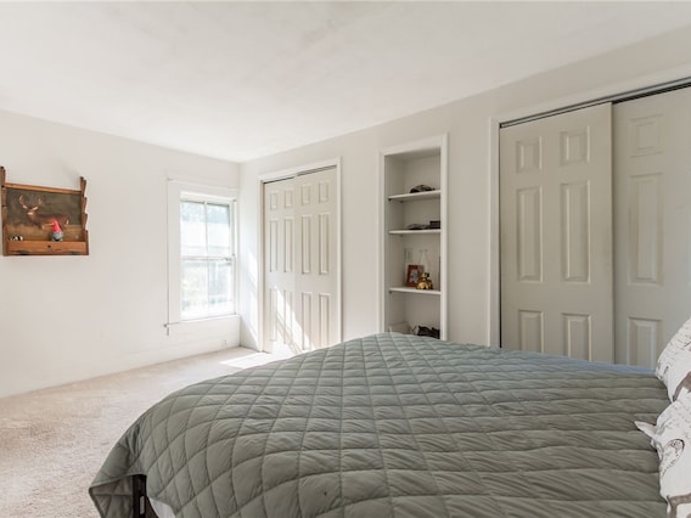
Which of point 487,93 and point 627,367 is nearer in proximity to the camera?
point 627,367

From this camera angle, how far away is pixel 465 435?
1.10 m

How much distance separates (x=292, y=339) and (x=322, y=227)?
1.42 m

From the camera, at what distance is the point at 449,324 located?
302 centimetres

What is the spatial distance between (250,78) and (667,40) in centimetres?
255

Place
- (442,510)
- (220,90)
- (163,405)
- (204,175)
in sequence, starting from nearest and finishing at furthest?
(442,510) < (163,405) < (220,90) < (204,175)

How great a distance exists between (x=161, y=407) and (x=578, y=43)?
2881 millimetres

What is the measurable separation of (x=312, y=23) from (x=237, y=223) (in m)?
3.34

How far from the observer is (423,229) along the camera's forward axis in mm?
3303

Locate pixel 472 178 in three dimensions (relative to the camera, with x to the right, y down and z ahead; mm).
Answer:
(997, -635, 2878)

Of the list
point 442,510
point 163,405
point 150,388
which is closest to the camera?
point 442,510

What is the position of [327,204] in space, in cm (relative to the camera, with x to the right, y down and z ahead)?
(-19, -59, 398)

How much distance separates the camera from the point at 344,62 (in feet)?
7.76

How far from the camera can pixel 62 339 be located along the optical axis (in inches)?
137

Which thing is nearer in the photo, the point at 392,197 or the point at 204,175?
the point at 392,197

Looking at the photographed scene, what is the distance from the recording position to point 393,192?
3554 mm

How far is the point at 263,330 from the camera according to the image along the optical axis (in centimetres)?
468

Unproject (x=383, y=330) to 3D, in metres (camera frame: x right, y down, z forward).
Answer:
(0.36, 0.68, 3.49)

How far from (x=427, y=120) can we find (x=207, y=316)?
351 cm

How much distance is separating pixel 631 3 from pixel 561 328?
1.88 metres

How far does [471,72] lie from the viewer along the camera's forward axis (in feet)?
8.22

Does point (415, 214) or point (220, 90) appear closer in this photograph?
point (220, 90)

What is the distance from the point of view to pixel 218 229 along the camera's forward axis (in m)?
4.85
